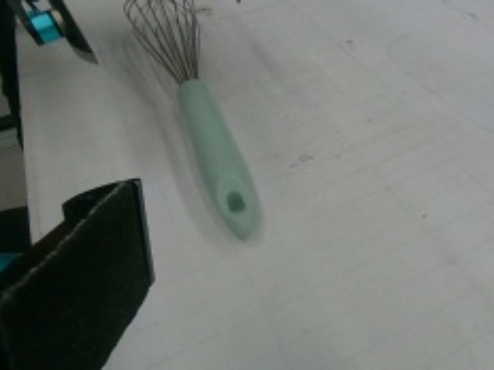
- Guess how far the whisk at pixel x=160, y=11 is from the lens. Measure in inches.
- The camera is 18.0 inches from the whisk at pixel x=160, y=11.
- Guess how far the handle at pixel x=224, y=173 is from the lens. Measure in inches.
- The camera is 10.3 inches from the handle at pixel x=224, y=173.
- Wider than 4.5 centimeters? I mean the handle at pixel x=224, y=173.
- Nope
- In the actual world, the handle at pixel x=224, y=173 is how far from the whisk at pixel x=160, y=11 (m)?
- They're about 0.273 meters apart.
